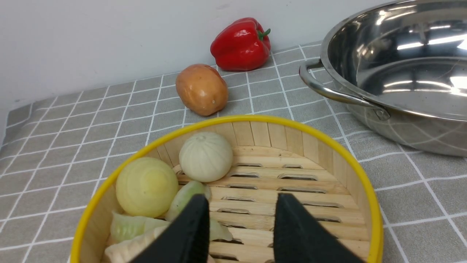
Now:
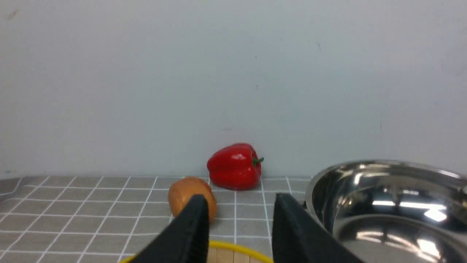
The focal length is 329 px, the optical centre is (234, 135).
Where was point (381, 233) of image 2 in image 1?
[410, 80]
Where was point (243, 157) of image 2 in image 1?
[247, 32]
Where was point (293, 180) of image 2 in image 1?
[308, 47]
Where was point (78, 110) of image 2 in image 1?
[59, 19]
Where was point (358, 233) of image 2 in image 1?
[384, 85]
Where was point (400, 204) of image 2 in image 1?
[429, 42]
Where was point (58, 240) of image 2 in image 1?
[81, 150]
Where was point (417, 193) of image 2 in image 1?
[448, 26]
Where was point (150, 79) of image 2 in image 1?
out of view
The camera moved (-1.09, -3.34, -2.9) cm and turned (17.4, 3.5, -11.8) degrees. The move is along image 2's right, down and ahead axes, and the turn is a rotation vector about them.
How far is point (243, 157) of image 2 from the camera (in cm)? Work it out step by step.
In image 1: (247, 32)
Lens distortion: small
Corrected for the turn = (247, 32) rotated by (-17.4, -3.5, 11.8) degrees = (237, 137)
Shift in y = 137 - 157 = -20 px
Pixels from centre = 137 - 135 = 2 px
Depth = (focal length * move down - pixels from centre * move ahead) / shift = (329 * (-3.34) - 2 * (-2.9)) / (-20) = (-1098.86 - (-5.8)) / (-20) = -1093.06 / (-20) = 54.7 cm
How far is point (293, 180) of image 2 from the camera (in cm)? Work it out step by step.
In image 1: (308, 47)
Lens distortion: small
Corrected for the turn = (308, 47) rotated by (-17.4, -3.5, 11.8) degrees = (291, 163)
Shift in y = 163 - 180 = -17 px
Pixels from centre = 163 - 135 = 28 px
Depth = (focal length * move down - pixels from centre * move ahead) / shift = (329 * (-3.34) - 28 * (-2.9)) / (-17) = (-1098.86 - (-81.2)) / (-17) = -1017.66 / (-17) = 59.9 cm
